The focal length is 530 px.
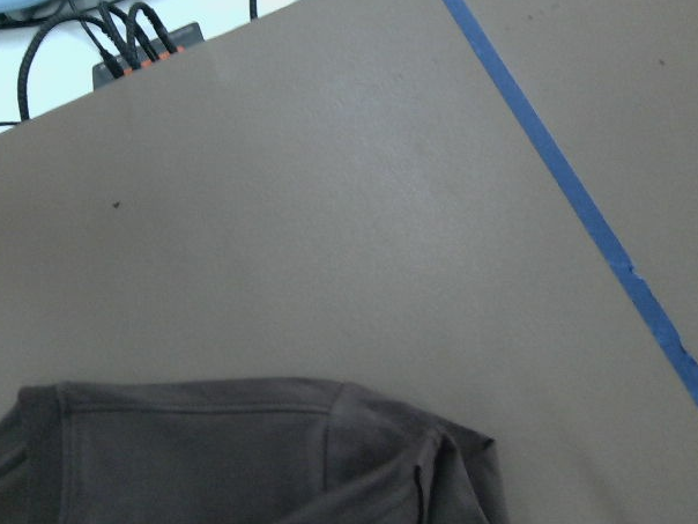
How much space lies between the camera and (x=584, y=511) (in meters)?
0.217

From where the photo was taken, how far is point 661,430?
22.3 cm

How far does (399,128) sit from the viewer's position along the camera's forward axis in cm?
28.7

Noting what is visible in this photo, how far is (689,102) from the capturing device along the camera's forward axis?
0.271 meters

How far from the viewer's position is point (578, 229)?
10.09 inches

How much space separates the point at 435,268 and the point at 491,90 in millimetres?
106

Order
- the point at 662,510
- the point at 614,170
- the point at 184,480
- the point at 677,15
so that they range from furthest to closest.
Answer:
the point at 677,15 > the point at 614,170 > the point at 184,480 > the point at 662,510

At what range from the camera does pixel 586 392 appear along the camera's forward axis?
232mm

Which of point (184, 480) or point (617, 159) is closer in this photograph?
point (184, 480)

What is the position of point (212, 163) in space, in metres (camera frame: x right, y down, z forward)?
(-0.075, -0.054, 0.294)

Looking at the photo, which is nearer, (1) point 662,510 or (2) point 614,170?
(1) point 662,510

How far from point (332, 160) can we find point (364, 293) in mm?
76

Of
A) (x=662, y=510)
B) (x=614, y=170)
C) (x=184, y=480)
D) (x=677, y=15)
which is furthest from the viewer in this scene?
(x=677, y=15)

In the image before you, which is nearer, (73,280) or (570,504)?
(570,504)

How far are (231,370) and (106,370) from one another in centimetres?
6.3

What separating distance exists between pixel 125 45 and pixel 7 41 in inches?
6.51

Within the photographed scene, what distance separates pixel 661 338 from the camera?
235 millimetres

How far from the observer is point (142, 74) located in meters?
0.321

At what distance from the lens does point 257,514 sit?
0.232m

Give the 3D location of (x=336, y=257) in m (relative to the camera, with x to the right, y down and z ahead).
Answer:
(-0.006, -0.002, 0.268)

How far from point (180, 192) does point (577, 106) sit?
0.215 metres

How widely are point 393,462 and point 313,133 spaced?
0.173m

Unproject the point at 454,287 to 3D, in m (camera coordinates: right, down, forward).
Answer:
(0.051, 0.012, 0.255)
